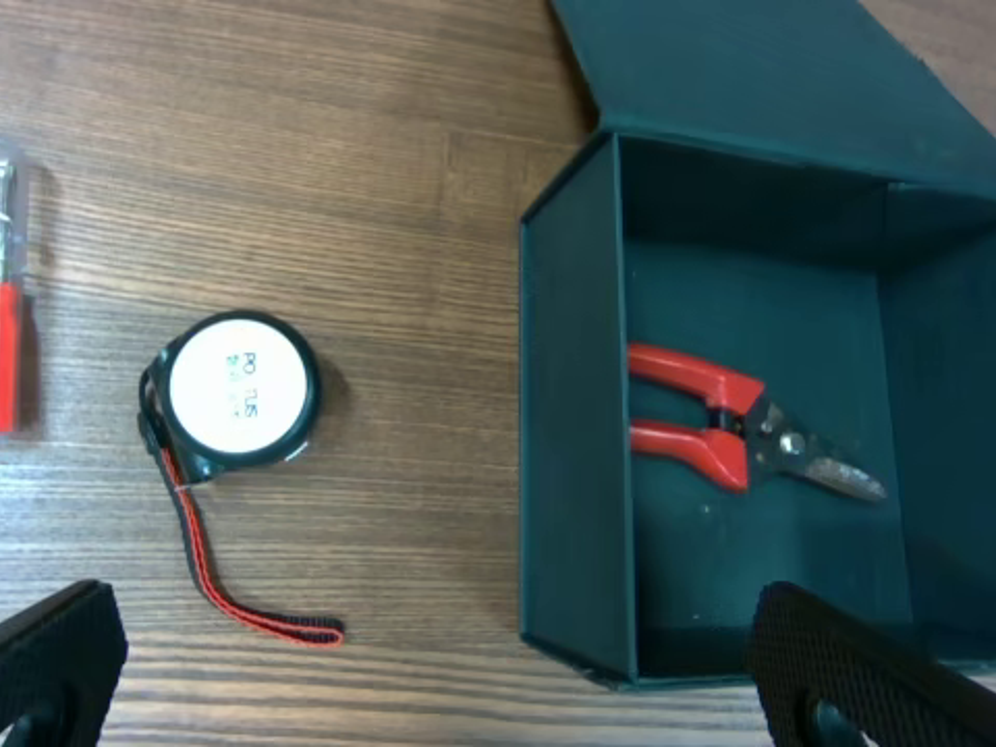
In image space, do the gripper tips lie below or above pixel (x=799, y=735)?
above
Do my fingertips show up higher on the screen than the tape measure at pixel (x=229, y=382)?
no
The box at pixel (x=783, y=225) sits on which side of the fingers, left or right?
right
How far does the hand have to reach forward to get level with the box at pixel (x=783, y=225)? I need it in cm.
approx. 22.2 cm
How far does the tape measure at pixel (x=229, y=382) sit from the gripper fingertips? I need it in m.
approx. 0.149 m
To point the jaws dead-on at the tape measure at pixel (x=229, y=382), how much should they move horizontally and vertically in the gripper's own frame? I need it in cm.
7.0 cm left / 2.8 cm down
